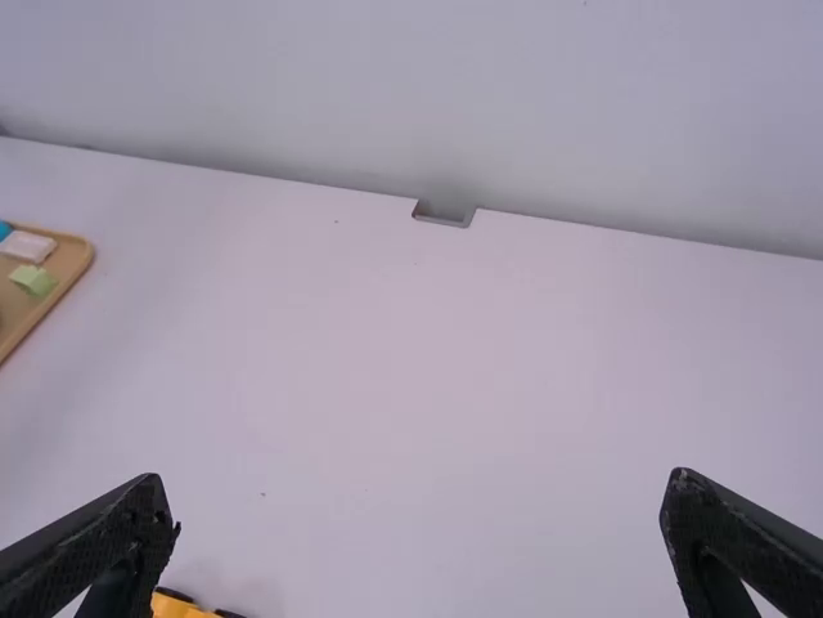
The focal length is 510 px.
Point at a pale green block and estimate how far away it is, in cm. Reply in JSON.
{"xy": [32, 277], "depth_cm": 51.6}
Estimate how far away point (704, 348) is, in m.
0.406
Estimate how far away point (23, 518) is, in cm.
39.7
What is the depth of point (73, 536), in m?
0.070
